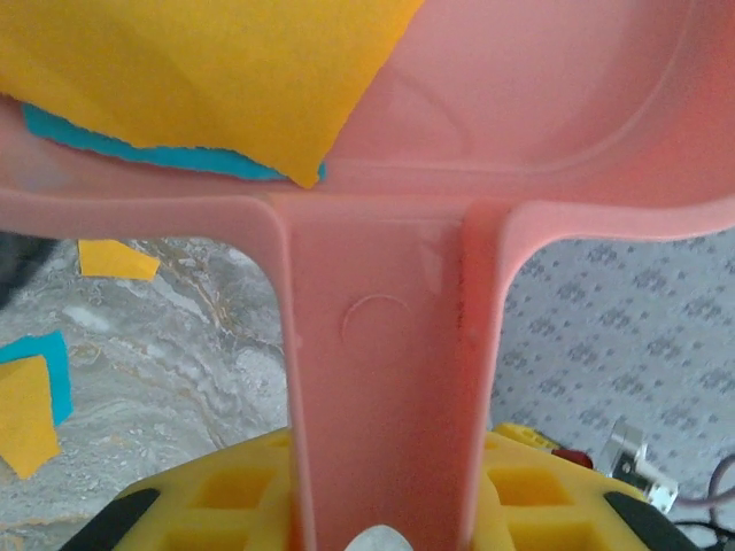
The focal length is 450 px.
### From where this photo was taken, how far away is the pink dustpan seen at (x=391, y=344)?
5.7 centimeters.

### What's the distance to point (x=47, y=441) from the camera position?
30.1 centimeters.

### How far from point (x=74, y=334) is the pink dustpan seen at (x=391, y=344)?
34.9 centimeters.

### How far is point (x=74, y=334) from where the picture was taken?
32.5 centimeters.

